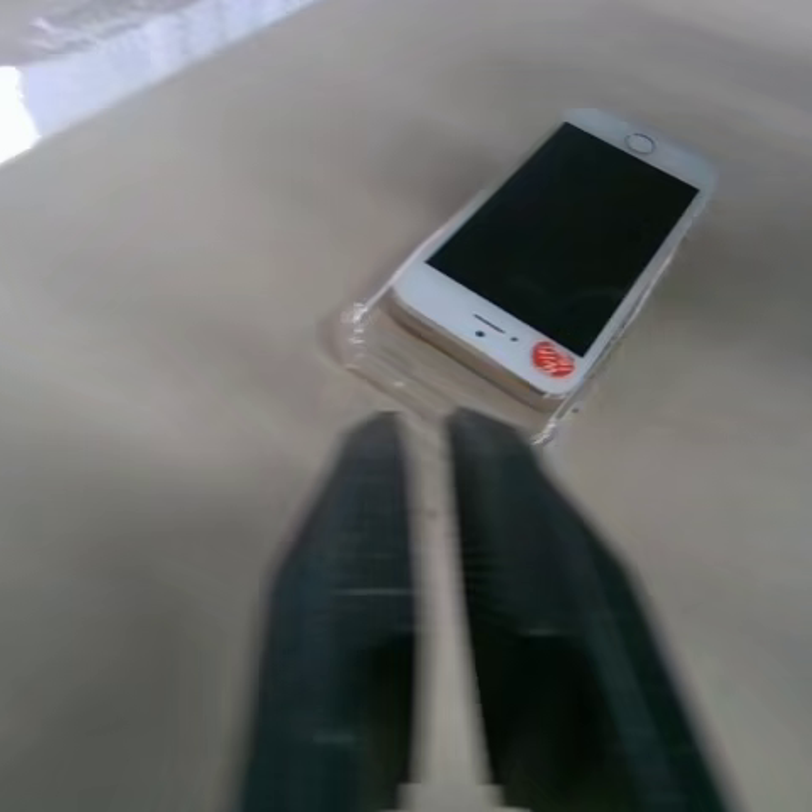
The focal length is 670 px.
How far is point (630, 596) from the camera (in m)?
0.064
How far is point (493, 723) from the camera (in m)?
0.067
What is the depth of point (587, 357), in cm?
15.9
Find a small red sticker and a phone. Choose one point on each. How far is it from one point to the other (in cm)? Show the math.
Small red sticker: at (548, 359), depth: about 15.7 cm
Phone: at (526, 283), depth: about 17.1 cm
Difference in the image plane: about 2.1 cm
Depth difference = 17.1 - 15.7 = 1.4 cm
Distance = sqrt(difference in the image plane^2 + depth difference^2) = sqrt(2.1^2 + 1.4^2) = 2.5 cm
